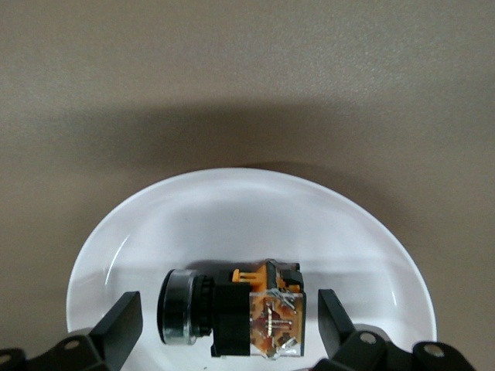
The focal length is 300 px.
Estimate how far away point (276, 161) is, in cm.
14.5
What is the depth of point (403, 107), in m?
0.132
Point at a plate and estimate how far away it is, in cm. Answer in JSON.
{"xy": [205, 218], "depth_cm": 15.1}
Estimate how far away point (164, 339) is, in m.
0.137
